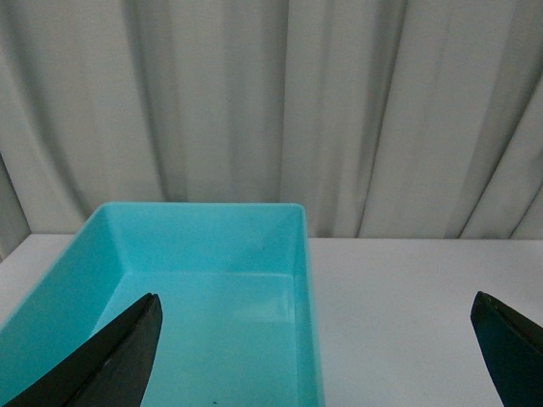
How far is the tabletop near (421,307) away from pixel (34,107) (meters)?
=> Somewhere around 0.519 m.
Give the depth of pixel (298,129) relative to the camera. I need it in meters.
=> The camera is 0.472 m from pixel (298,129).
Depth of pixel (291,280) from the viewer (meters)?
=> Looks like 0.484 m.
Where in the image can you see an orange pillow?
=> This image doesn't seem to have an orange pillow in it.
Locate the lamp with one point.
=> I don't see the lamp anywhere in the frame.
